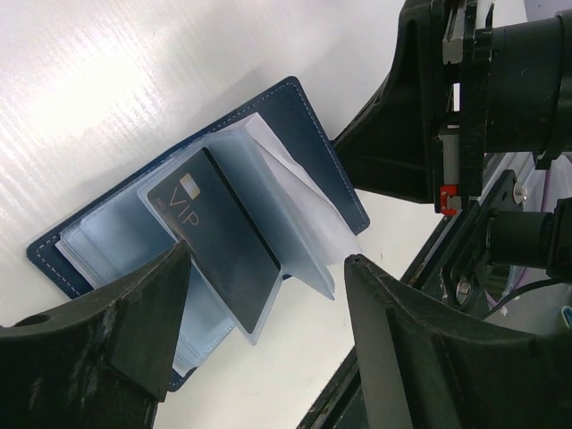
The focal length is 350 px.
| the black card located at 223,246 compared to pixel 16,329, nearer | pixel 16,329 |
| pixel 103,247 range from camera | 15.8 cm |
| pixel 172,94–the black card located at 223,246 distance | 8.6 cm |
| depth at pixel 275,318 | 23.0 cm |
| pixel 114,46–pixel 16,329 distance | 14.4 cm |
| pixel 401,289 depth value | 10.0 cm |
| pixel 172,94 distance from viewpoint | 18.2 cm |
